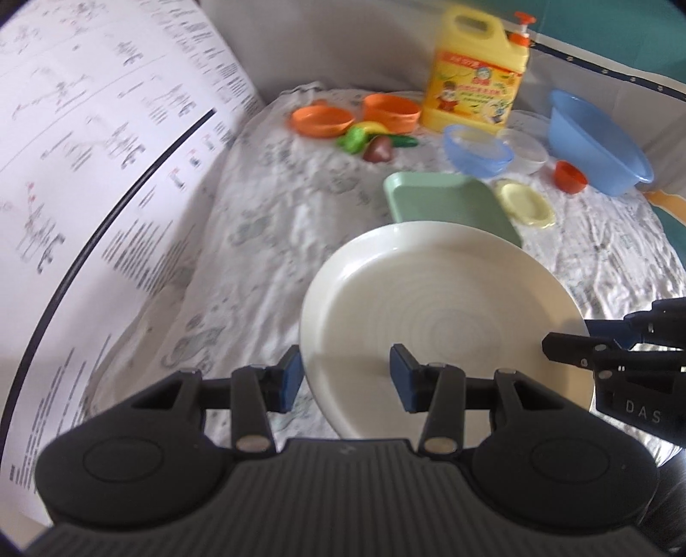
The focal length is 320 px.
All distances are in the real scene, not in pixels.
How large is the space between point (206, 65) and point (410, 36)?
0.385 meters

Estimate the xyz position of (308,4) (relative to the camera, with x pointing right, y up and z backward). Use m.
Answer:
(-0.073, 0.526, -0.450)

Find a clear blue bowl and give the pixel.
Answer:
(476, 150)

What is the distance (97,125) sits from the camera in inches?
9.76

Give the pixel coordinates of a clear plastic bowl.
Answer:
[525, 150]

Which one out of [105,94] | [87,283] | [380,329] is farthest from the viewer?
[105,94]

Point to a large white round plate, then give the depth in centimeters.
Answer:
(433, 326), 18.3 centimeters

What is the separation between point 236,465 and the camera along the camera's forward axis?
5.3 cm

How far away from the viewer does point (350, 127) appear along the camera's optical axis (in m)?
0.433

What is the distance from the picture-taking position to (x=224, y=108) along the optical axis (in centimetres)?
46.1

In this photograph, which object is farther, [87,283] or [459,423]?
[87,283]

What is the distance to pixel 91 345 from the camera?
0.703 feet

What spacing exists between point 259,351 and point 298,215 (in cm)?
15.3

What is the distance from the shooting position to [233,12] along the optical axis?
0.461m

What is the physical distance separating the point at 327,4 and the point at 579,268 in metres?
0.623

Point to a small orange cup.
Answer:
(570, 176)

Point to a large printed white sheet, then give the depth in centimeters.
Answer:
[86,172], 23.4 centimeters

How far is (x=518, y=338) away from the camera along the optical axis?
0.586ft

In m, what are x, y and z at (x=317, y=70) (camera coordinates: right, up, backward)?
(-0.059, 0.420, -0.557)

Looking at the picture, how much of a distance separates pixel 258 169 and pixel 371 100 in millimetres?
242

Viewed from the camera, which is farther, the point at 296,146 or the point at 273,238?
the point at 296,146

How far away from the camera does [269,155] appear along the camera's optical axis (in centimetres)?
39.7

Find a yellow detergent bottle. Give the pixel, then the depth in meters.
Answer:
(476, 77), 0.396 meters
